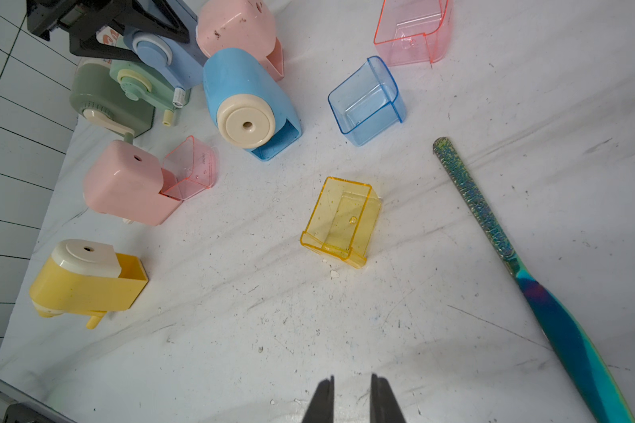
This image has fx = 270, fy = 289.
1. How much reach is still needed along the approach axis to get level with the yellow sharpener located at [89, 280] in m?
0.170 m
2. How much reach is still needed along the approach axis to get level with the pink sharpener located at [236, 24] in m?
0.255 m
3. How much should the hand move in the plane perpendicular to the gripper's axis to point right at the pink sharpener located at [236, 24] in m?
Left 0.114 m, up 0.146 m
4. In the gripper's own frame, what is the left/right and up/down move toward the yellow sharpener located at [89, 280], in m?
Left 0.278 m, down 0.074 m
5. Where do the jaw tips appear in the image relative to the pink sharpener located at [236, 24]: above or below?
Below
